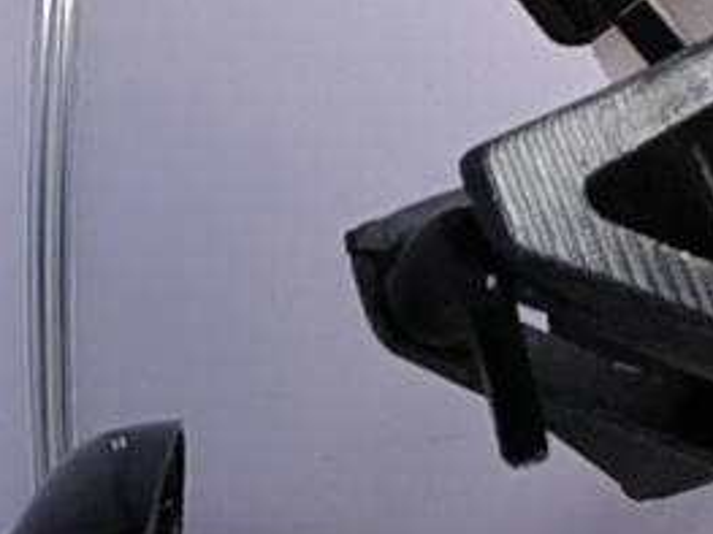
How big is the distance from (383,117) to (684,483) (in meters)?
0.610

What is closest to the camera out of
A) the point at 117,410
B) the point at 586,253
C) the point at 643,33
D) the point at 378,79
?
the point at 586,253

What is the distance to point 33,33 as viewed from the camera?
0.827 m

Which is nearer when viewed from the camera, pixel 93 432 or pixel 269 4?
pixel 269 4

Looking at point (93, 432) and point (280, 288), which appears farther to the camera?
point (93, 432)

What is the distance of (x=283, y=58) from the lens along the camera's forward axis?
76.8 cm

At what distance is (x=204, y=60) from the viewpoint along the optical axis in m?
0.795

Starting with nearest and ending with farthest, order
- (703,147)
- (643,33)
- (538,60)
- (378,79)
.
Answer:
(703,147)
(643,33)
(538,60)
(378,79)

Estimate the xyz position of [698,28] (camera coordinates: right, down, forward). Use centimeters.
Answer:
(7.1, -5.1, 18.1)

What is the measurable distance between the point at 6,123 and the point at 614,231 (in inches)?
31.12

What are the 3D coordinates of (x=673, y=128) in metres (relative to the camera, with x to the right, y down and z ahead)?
(0.044, -0.020, 0.124)

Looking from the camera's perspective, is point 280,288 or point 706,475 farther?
point 280,288

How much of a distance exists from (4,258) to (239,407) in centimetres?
26.0

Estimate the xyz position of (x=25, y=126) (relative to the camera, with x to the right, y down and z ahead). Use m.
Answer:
(-0.308, -0.138, 0.828)

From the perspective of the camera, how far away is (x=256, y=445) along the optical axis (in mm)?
804

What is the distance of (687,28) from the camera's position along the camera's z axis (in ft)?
0.596

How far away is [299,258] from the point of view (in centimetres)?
77.7

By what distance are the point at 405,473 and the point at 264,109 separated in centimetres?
32.8

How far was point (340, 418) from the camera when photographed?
77.3cm

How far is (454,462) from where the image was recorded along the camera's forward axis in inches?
29.16

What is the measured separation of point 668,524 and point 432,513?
0.643 feet

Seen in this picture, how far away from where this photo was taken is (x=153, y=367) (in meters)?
0.836

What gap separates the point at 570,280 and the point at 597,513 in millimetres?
651
